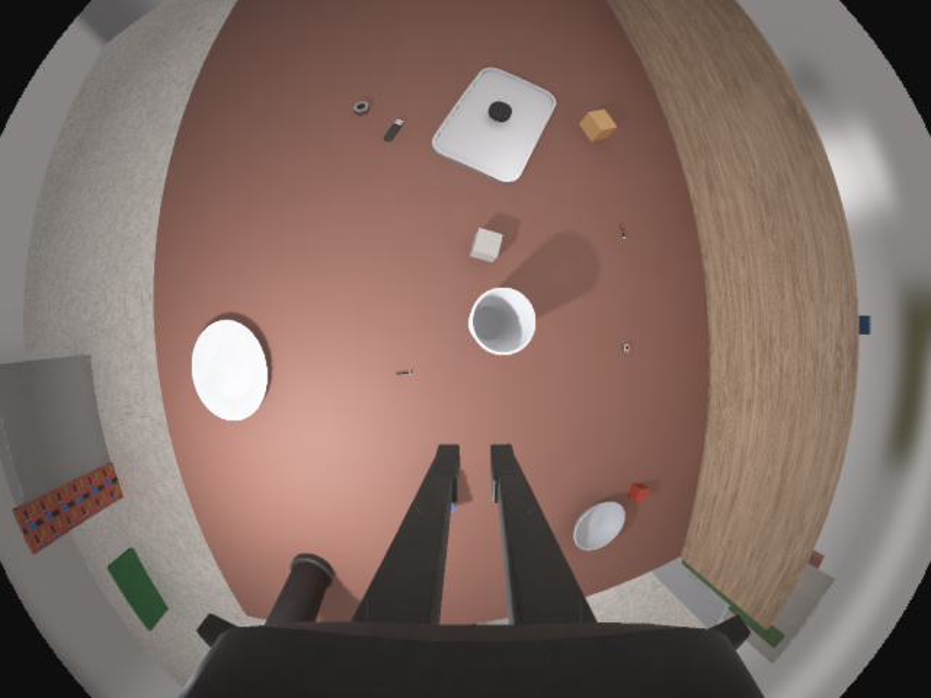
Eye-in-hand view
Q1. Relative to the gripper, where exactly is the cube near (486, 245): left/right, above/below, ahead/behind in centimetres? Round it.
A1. right: 2cm, up: 14cm, forward: 36cm

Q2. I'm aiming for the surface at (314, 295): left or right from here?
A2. left

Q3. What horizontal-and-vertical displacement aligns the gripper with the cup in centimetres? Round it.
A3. right: 4cm, up: 3cm

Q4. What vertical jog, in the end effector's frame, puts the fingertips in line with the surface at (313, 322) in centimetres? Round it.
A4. up: 3cm

